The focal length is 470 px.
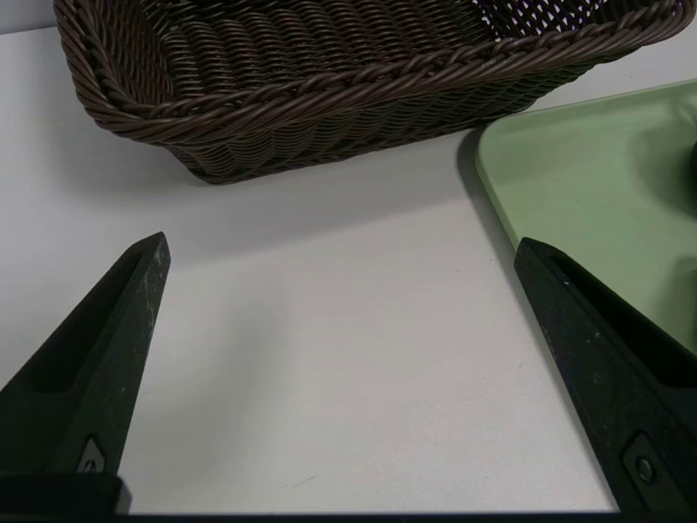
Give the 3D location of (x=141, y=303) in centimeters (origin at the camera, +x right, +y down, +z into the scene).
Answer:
(-4.4, 0.9, 9.6)

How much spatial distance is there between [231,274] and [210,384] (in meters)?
0.062

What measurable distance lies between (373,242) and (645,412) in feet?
0.671

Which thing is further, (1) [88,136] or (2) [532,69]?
(1) [88,136]

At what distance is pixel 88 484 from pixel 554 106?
0.357 metres

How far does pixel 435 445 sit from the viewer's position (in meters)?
0.234

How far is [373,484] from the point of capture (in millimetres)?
224

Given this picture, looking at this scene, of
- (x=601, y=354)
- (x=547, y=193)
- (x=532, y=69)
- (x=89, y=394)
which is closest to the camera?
(x=89, y=394)

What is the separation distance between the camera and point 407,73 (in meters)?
0.204

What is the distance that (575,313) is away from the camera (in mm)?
99

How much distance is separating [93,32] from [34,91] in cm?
15.6

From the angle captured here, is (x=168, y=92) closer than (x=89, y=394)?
No

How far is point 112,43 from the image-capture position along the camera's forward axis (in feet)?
0.694

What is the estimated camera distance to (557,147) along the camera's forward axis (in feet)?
1.042

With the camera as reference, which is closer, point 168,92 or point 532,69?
point 532,69

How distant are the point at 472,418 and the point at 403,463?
0.138 feet

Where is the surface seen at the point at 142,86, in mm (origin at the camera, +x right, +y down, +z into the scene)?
(-109, -93, 238)

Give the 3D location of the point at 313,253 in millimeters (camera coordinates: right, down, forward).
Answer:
(-21, -4, 271)

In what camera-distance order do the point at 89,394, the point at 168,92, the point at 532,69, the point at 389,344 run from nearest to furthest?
the point at 89,394 → the point at 532,69 → the point at 389,344 → the point at 168,92

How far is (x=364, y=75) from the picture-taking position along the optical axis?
0.648 ft

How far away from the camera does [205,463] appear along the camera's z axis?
8.60 inches

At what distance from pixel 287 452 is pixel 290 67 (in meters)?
0.240

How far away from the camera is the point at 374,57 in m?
0.327
